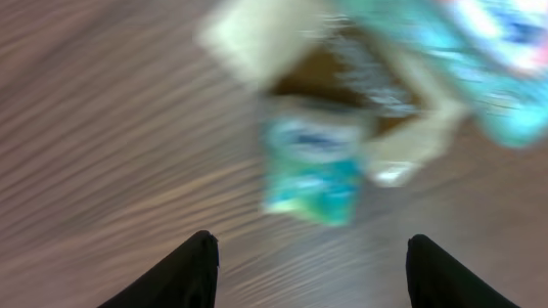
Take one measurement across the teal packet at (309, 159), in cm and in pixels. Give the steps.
Actual size ≈ 5.3 cm
Opposite edges: (266, 151), (360, 169)
Size in pixels = √((360 - 266)² + (169 - 151)²) = 96 px
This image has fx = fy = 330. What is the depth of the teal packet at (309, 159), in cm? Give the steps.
Distance = focal length × actual size / size in pixels = 330 × 5.3 / 96 = 18.2 cm
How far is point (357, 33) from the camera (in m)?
0.167
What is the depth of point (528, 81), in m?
0.138
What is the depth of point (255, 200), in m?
0.230
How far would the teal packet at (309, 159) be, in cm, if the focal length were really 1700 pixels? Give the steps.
Distance = focal length × actual size / size in pixels = 1700 × 5.3 / 96 = 93.9 cm
